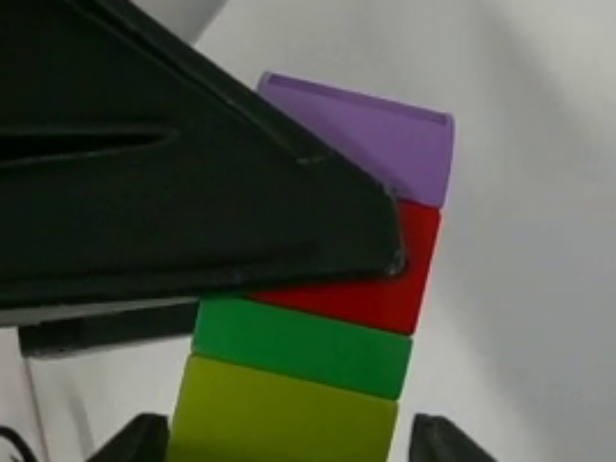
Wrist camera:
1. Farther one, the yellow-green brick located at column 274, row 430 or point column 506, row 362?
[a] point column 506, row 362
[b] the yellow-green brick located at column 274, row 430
[a]
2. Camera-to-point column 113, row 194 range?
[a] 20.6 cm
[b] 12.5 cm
[b]
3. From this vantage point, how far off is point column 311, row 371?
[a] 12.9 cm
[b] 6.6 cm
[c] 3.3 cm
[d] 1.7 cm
[a]
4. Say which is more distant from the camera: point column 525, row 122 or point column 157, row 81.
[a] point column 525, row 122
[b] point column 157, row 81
[a]
